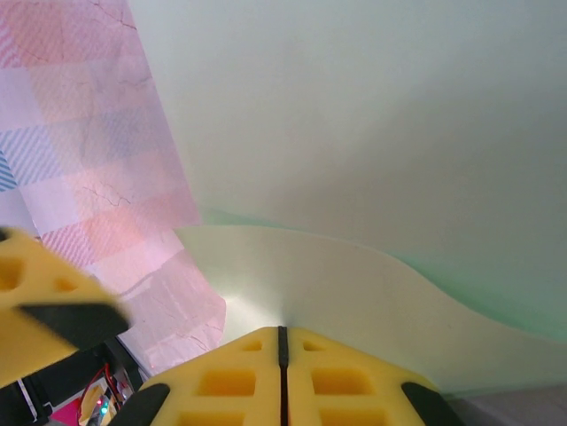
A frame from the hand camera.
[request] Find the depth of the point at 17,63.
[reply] 8.5 inches.
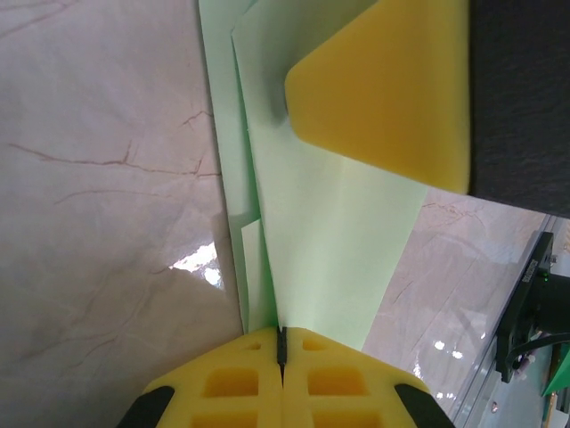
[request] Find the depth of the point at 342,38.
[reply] 2.4 inches.
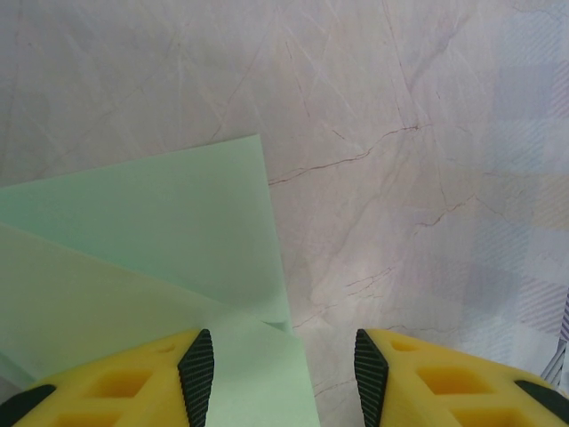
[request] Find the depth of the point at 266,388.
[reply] 4.5 inches.
